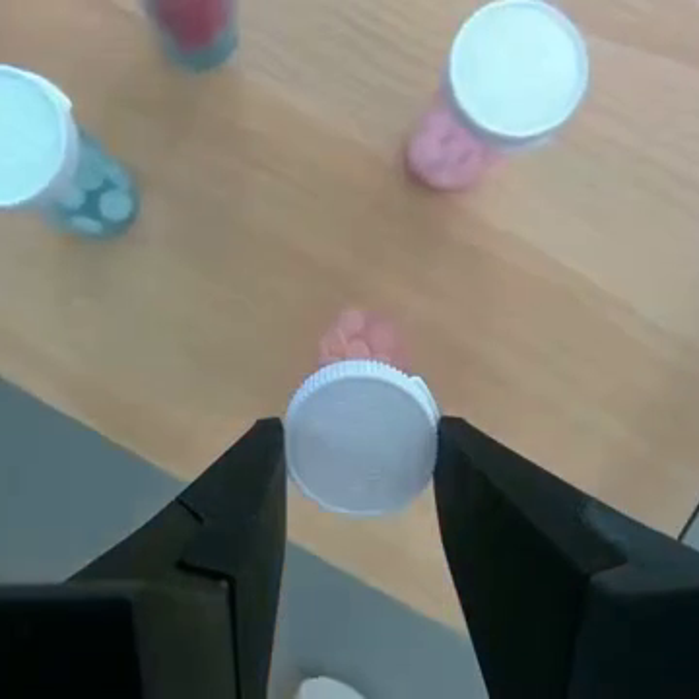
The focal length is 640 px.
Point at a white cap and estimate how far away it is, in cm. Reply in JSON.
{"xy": [364, 410], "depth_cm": 10.6}
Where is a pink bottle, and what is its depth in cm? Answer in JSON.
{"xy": [515, 80], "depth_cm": 11.8}
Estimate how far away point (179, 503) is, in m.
0.07
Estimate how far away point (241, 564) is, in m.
0.06
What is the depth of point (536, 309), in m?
0.18
